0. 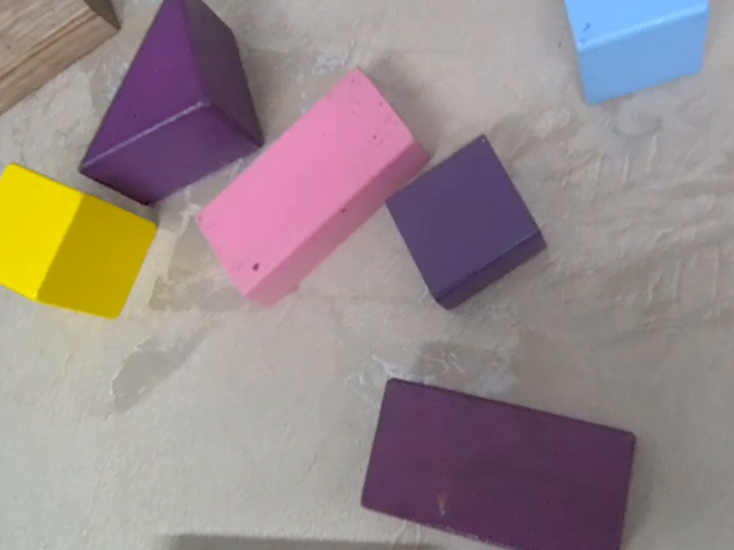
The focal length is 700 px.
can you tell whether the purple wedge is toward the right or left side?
left
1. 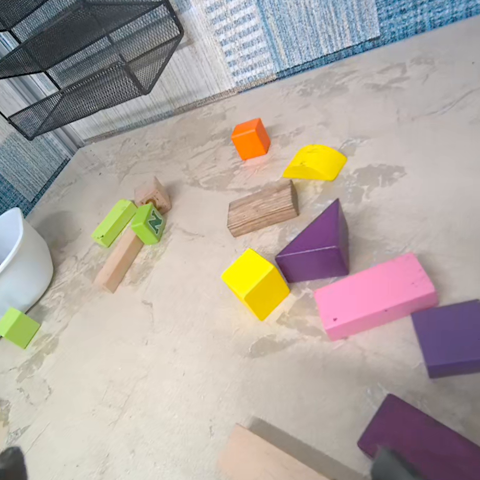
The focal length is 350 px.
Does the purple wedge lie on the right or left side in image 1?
right
